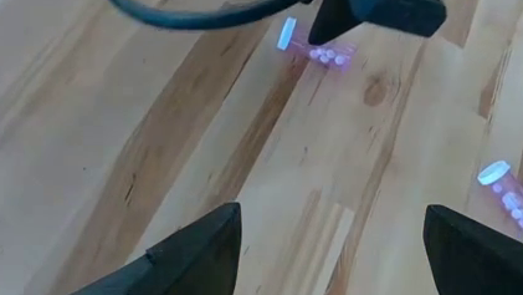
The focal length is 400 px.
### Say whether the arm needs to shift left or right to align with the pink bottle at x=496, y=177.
Relative to my fingers, the pink bottle at x=496, y=177 is on my right.

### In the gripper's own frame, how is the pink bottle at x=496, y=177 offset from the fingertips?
Using the gripper's own axes, the move from the fingertips to the pink bottle at x=496, y=177 is 15.5 centimetres to the right, 8.2 centimetres down and 22.3 centimetres forward.

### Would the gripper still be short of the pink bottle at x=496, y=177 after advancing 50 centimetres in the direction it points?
no

